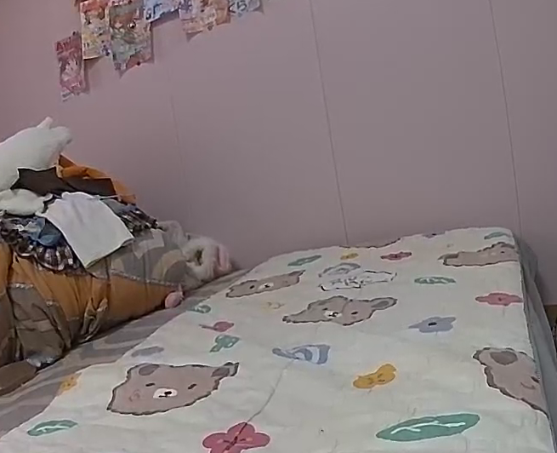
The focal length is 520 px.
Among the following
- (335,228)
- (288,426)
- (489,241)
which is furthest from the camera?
(335,228)

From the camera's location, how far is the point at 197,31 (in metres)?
1.946

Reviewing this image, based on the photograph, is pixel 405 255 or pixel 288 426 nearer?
pixel 288 426

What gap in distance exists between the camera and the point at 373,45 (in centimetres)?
172.3

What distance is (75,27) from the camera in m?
2.149

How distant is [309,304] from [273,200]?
80.8 cm

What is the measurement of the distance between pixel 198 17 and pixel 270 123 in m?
0.544

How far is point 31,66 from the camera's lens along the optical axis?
2279 millimetres

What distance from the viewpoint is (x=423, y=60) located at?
1.670 meters

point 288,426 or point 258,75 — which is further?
point 258,75

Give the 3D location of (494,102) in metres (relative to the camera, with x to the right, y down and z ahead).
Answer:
(0.685, -0.438, 1.606)

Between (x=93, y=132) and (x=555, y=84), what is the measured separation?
1822mm

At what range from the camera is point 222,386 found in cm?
77.8

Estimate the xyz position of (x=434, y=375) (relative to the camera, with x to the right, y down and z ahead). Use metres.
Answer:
(0.198, 0.189, 0.624)

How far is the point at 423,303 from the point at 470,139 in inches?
35.08

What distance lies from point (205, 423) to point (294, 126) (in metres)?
1.366

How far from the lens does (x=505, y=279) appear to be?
3.346 feet

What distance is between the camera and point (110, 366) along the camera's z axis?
0.970 meters

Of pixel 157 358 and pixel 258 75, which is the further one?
pixel 258 75

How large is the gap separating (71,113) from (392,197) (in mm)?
1472

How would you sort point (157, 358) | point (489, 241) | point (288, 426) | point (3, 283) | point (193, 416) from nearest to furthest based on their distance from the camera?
1. point (288, 426)
2. point (193, 416)
3. point (157, 358)
4. point (3, 283)
5. point (489, 241)

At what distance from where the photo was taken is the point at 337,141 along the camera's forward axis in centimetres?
182.5

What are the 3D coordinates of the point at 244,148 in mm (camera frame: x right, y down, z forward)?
(-133, -292, 1950)
